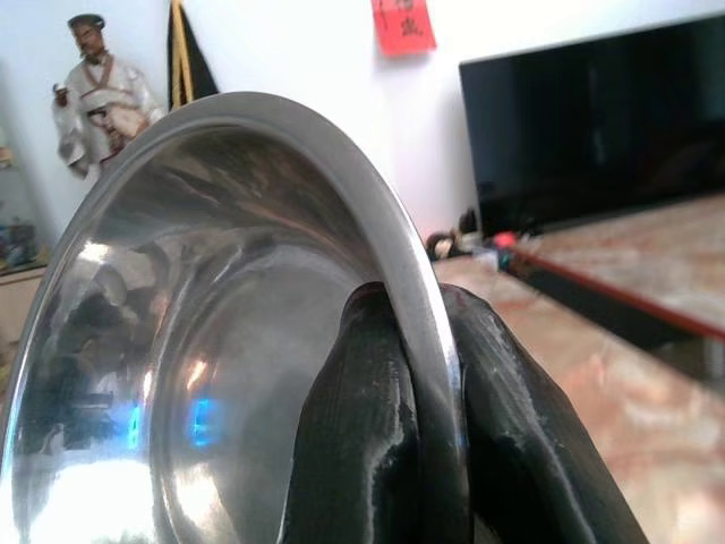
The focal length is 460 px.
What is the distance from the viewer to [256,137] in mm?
98

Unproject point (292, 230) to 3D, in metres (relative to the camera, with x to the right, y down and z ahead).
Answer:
(-0.020, -0.010, 0.132)

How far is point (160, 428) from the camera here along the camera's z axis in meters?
0.162

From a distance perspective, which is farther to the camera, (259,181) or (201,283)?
(201,283)

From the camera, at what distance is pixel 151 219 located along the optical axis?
5.76 inches

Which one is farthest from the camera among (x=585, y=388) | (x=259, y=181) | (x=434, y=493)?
(x=585, y=388)

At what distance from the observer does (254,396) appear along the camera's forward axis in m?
0.145

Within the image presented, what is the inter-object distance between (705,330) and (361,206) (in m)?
0.604

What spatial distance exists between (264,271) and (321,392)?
0.088m

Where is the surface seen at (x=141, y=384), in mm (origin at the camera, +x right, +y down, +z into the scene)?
(-78, 42, 163)

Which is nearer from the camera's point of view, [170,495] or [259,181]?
[259,181]

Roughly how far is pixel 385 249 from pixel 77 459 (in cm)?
14.6

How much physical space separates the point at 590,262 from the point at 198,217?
86.5 cm

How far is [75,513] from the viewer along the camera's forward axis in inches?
5.84

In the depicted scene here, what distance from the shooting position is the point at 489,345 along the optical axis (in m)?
0.067

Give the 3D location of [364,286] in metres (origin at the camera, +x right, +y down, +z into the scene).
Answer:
(0.001, 0.003, 0.082)

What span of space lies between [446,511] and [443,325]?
0.96 inches

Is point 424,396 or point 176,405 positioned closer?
point 424,396

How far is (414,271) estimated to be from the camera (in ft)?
0.225

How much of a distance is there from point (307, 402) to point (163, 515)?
125 mm

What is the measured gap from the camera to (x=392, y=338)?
67mm

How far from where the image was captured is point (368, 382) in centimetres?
6.0

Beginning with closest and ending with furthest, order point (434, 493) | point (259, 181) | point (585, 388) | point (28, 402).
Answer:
point (434, 493) → point (259, 181) → point (28, 402) → point (585, 388)
